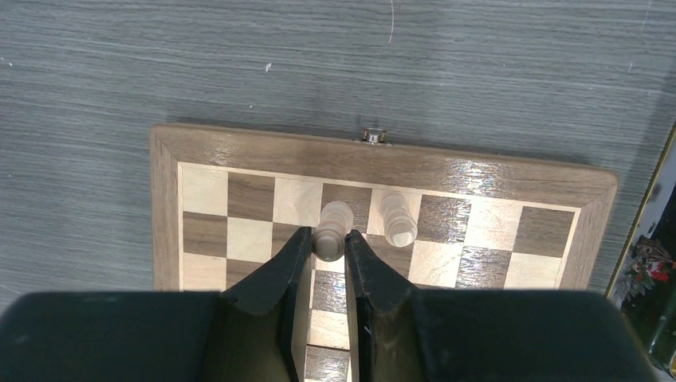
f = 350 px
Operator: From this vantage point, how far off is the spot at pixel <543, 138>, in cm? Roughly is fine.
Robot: 22
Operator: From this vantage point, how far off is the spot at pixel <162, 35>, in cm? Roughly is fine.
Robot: 23
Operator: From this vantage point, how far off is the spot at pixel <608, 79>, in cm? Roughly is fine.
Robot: 21
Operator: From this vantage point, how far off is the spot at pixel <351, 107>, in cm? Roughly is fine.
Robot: 23
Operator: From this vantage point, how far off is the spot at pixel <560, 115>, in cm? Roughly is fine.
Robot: 22
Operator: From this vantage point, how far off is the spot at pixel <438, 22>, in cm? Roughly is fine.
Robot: 21
